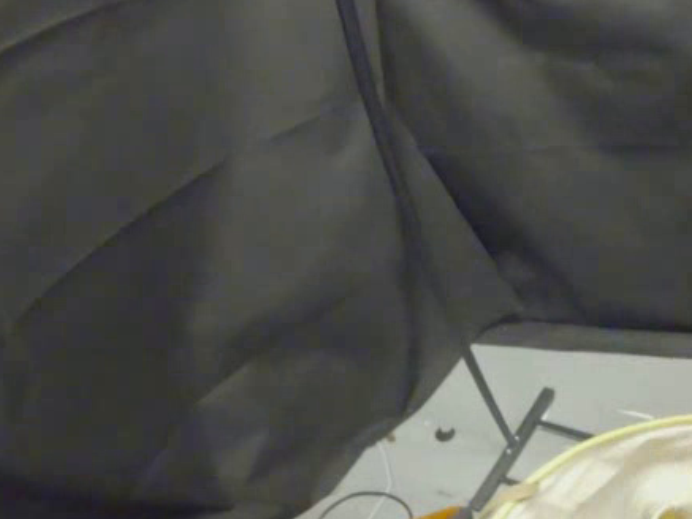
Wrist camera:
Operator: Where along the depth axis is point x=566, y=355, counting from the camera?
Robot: 43.7 in.
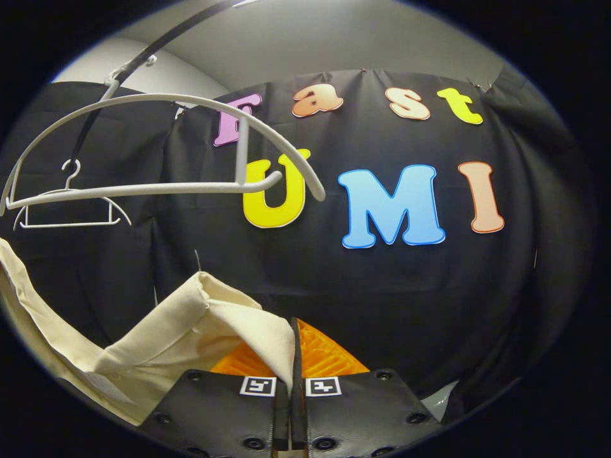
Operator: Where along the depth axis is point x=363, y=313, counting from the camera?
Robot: 23.2 in.
